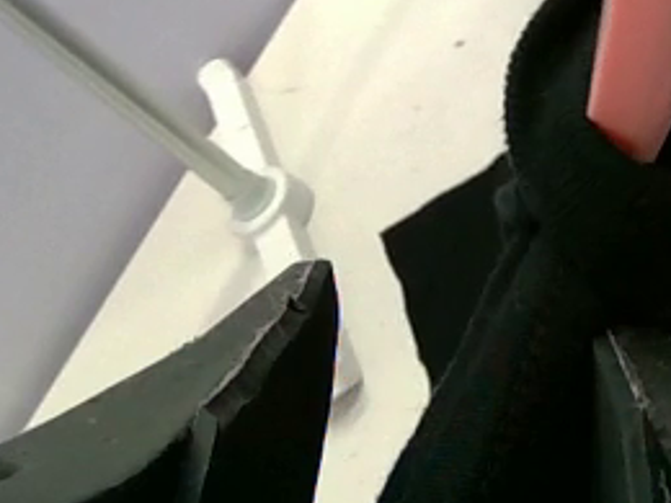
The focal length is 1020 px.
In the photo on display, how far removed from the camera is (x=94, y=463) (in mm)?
82

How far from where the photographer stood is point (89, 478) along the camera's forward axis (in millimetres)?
77

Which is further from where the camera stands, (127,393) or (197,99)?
(197,99)

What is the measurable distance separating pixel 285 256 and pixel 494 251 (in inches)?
6.20

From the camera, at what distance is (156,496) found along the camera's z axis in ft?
0.25

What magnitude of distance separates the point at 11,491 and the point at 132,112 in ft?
1.92

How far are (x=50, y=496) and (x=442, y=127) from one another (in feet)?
2.03

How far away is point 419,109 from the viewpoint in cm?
69.9

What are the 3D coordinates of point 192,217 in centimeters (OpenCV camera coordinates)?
(-10.8, -2.7, 81.2)

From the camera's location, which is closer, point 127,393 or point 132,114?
point 127,393

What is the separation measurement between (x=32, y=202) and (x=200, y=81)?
0.540 feet

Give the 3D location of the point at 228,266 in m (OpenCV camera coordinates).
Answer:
(-0.074, 0.010, 0.751)

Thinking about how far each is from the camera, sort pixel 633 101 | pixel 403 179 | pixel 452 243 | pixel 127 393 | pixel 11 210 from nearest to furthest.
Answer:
pixel 127 393
pixel 633 101
pixel 452 243
pixel 403 179
pixel 11 210

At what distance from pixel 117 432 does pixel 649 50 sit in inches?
2.95

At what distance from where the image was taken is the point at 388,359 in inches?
23.90

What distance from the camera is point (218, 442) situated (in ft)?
0.29

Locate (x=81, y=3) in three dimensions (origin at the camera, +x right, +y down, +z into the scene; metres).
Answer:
(-0.188, -0.187, 0.783)

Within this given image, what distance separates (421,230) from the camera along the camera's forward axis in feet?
2.09

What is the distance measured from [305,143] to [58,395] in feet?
0.88

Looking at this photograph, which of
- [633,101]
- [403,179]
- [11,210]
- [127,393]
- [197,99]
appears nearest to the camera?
[127,393]

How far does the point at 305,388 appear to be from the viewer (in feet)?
0.41

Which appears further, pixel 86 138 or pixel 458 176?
pixel 86 138

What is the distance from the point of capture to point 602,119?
0.435ft
